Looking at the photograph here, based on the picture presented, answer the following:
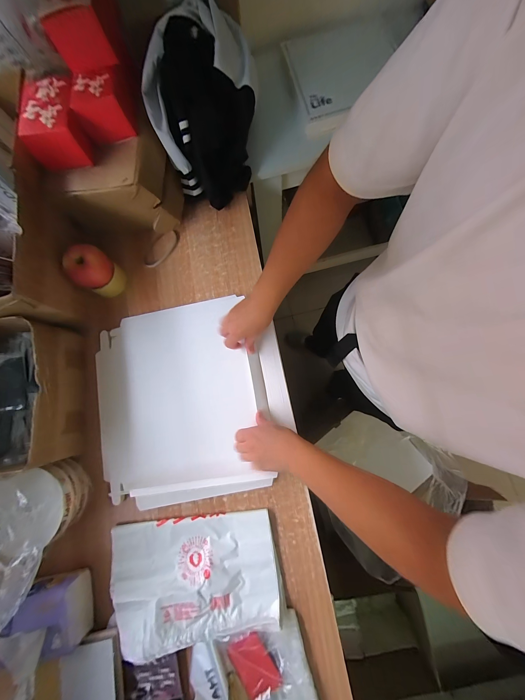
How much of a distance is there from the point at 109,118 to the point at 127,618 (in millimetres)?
890

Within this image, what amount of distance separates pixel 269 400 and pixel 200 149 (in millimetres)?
549

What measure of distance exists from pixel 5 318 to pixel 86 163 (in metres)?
0.326

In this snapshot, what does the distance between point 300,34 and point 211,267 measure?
66.2 cm

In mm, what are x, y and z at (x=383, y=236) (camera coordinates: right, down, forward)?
(584, -548, 1135)

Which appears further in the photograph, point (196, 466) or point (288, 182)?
point (288, 182)

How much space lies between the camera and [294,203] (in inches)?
12.40

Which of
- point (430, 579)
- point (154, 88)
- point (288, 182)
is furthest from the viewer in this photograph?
point (288, 182)

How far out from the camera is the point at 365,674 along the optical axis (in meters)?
0.771

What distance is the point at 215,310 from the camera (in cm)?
51.7

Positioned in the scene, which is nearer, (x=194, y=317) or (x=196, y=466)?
(x=196, y=466)

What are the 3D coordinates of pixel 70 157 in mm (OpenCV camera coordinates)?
(-356, -358, 436)

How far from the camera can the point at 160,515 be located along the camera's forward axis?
45.9cm

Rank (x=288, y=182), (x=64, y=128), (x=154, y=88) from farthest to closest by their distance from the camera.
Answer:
(x=288, y=182) > (x=154, y=88) > (x=64, y=128)

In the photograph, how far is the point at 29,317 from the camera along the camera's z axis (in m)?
0.422

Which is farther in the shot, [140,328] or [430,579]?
[140,328]

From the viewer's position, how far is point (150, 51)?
42.0 cm

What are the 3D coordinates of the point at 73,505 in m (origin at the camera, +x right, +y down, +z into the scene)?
(-0.344, 0.283, 0.427)

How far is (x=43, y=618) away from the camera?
37.1 cm

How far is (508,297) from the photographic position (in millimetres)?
165

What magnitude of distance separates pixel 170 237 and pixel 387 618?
4.912 feet

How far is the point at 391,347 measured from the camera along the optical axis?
30.9cm

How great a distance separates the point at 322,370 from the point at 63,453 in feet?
3.461
